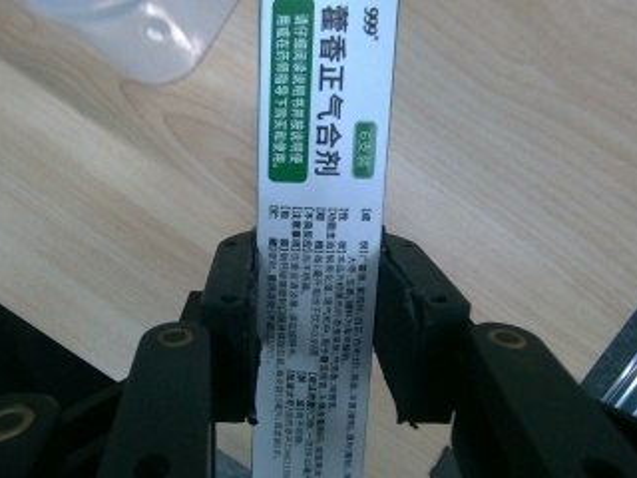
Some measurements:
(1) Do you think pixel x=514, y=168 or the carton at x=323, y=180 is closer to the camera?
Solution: the carton at x=323, y=180
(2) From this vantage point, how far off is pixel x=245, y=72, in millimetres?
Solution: 222 millimetres
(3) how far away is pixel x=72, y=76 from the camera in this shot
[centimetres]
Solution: 21.3 centimetres
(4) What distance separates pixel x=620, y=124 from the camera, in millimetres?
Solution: 243 millimetres
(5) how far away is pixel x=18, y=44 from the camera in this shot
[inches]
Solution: 8.2 inches
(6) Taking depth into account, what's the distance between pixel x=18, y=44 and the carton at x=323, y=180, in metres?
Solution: 0.214 metres
